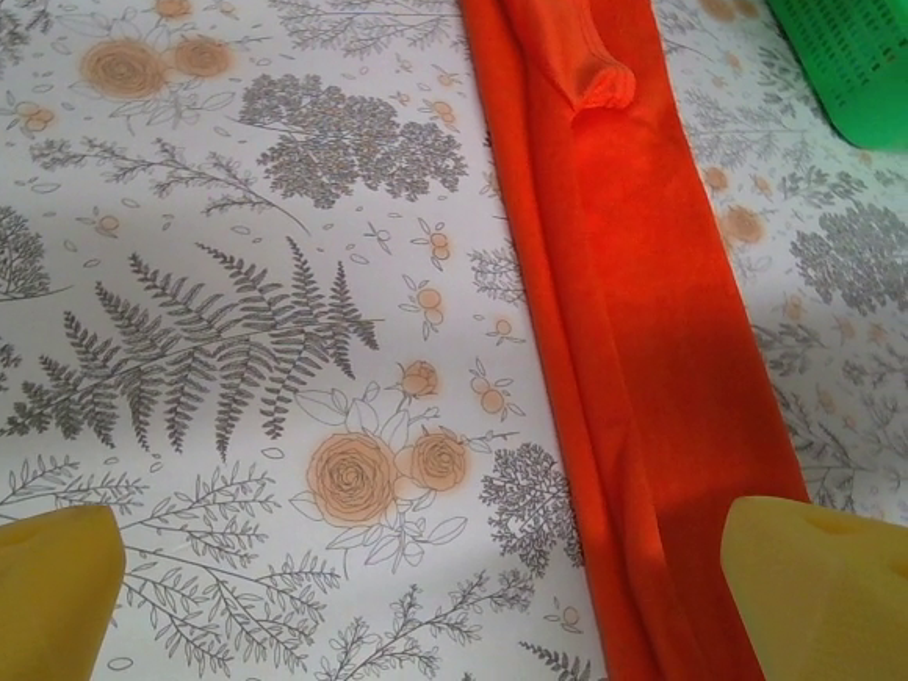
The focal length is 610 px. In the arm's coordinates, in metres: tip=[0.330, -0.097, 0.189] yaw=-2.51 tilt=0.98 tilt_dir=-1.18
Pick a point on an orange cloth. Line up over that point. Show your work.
Orange cloth: at (669, 426)
Where the gripper would land: (279, 591)
Gap right in the picture ≈ 0.199 m
Gap up in the picture ≈ 0.082 m
Picture right, in the arm's axes = (cos(yaw), sin(yaw)) = (cos(-2.51), sin(-2.51)) = (-0.807, -0.590)
Picture up, in the arm's axes = (-sin(yaw), cos(yaw)) = (0.590, -0.807)
Move = gap right × picture right + gap up × picture up = 0.199 × (-0.807, -0.590) + 0.082 × (0.590, -0.807) = (-0.112, -0.184) m
New position = tip + move = (0.330, -0.097) + (-0.112, -0.184) = (0.218, -0.281) m
Length of the move = √((-0.112)² + (-0.184)²) = 0.215 m
Lined up already (within 0.02 m)? 0.215 ≥ 0.02, so no
